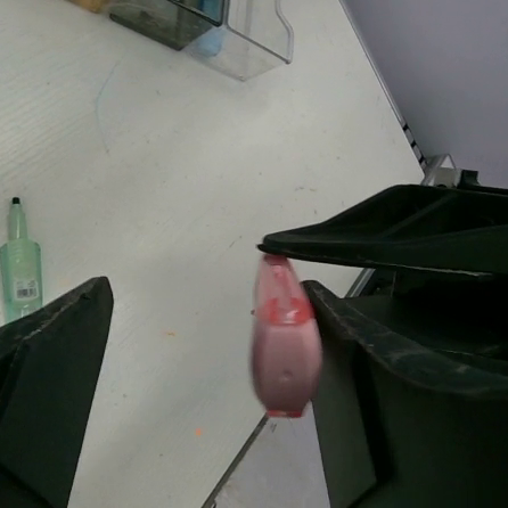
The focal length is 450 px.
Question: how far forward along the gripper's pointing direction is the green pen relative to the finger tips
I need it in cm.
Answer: 11.1cm along the approach axis.

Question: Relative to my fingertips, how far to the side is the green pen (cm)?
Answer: For the green pen: 13.8cm to the left.

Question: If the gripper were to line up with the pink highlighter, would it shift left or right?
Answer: Right, that's it.

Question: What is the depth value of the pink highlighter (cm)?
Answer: Approximately 9.0cm.

